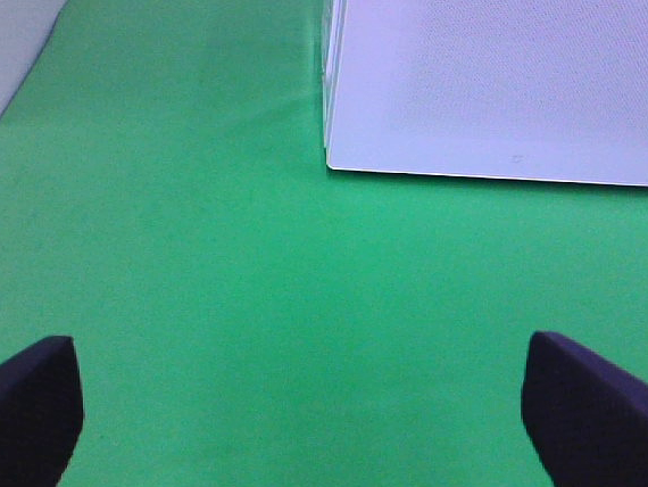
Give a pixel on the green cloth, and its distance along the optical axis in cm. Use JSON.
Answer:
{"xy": [227, 278], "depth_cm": 42.4}

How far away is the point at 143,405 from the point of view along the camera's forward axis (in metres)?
0.360

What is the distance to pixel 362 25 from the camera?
388 millimetres

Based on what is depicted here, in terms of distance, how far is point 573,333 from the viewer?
40.9 cm

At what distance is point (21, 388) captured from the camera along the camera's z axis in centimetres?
9.5

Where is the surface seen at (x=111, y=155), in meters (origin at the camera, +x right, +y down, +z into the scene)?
(-0.192, -0.080, 0.503)

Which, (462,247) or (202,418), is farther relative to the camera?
(462,247)

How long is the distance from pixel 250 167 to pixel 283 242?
0.092m

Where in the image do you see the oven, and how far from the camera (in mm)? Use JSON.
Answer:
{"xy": [491, 83], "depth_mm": 430}

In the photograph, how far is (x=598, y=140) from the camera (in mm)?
468

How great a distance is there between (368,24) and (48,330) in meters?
0.308

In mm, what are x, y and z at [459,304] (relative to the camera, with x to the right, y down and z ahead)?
(100, 45, 420)

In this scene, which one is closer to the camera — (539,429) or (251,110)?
(539,429)

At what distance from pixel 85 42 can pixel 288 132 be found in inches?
10.59

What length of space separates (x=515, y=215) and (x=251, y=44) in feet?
1.131

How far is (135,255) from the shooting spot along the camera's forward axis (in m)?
0.434

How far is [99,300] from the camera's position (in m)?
0.407

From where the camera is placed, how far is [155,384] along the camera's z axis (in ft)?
1.211

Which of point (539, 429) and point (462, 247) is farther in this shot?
point (462, 247)
